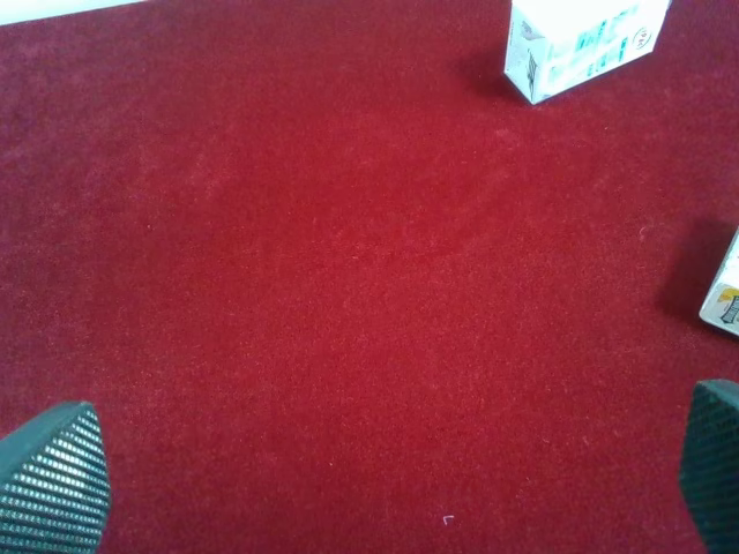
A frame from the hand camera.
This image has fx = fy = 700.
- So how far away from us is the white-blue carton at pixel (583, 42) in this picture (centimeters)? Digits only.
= 48.6
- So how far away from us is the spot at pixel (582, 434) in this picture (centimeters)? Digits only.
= 37.4
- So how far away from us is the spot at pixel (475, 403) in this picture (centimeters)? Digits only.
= 38.7
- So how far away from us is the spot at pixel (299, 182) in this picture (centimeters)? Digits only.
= 48.6
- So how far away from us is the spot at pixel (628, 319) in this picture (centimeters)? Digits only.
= 41.1
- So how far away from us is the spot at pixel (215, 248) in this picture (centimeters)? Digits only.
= 45.8
